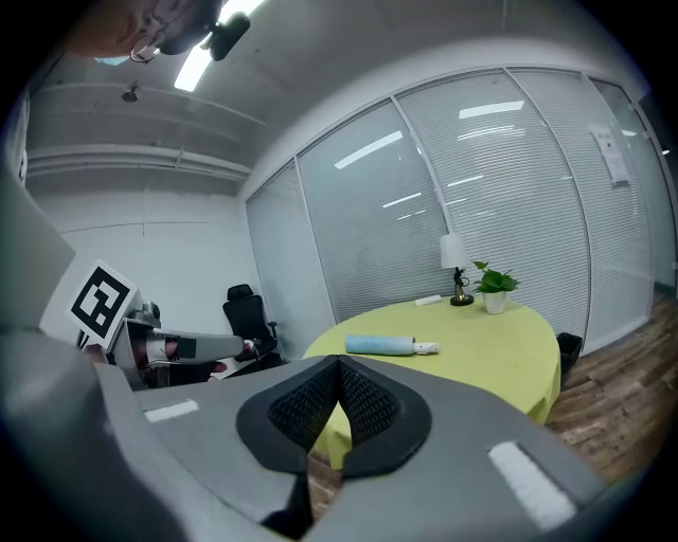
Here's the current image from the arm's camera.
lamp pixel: (456, 265)
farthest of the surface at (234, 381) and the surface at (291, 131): the surface at (291, 131)
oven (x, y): no oven in this image
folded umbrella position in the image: (382, 345)
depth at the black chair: 74.6 inches
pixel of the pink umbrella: no pink umbrella visible
